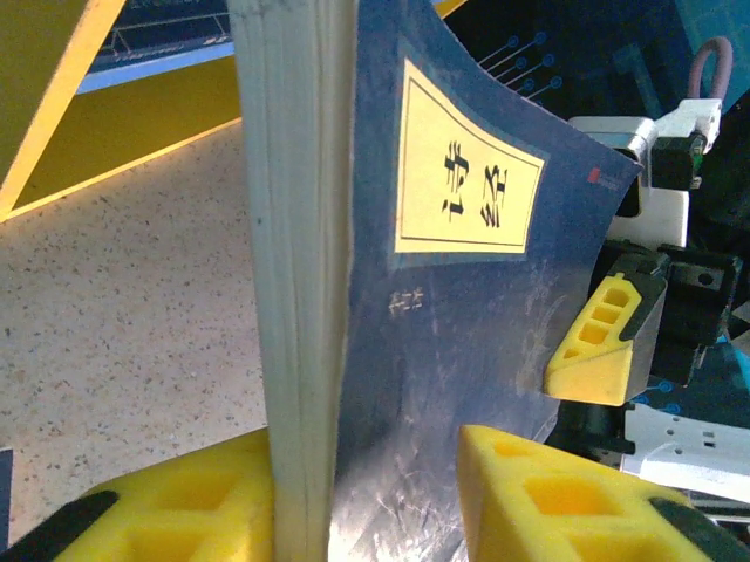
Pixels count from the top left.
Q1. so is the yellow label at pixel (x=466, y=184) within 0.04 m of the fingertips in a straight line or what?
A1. no

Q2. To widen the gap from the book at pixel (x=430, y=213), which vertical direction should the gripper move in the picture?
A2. down

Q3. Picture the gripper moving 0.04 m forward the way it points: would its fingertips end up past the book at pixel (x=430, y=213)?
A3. yes

